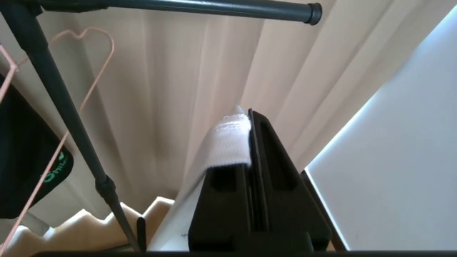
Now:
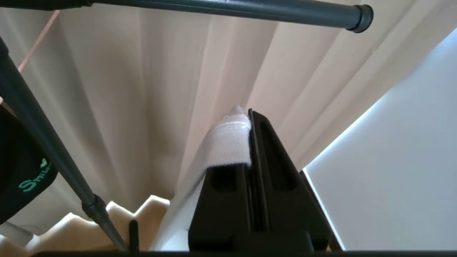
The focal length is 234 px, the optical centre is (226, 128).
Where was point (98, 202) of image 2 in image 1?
[109, 182]
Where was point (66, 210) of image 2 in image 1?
[79, 206]
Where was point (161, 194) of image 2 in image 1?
[167, 195]
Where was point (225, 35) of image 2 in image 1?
[219, 37]
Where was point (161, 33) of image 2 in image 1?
[163, 37]
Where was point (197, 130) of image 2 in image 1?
[198, 128]
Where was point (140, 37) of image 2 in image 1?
[145, 41]
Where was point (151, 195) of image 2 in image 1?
[158, 197]
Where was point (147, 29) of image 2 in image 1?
[151, 34]
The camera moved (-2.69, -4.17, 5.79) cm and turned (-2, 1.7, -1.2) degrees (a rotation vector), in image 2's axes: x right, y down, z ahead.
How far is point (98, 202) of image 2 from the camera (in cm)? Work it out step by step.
Same point in image 1: (109, 182)
Lens distortion: small
With the camera's turn undone = (109, 182) rotated by (2, -1.7, 1.2) degrees = (100, 172)
Disparity in y = 172 - 202 = -30 px
Pixels from centre = 172 - 128 = 44 px
Depth = (focal length * move down - pixels from centre * move ahead) / disparity = (234 * (-4.17) - 44 * 5.79) / (-30) = (-975.78 - 254.76) / (-30) = -1230.54 / (-30) = 41.0 cm
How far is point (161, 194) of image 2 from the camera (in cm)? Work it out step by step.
Same point in image 1: (167, 195)
Lens distortion: small
With the camera's turn undone = (167, 195) rotated by (2, -1.7, 1.2) degrees = (159, 185)
Disparity in y = 185 - 194 = -9 px, too small to triangulate
Estimated depth ≈ 120.3 cm
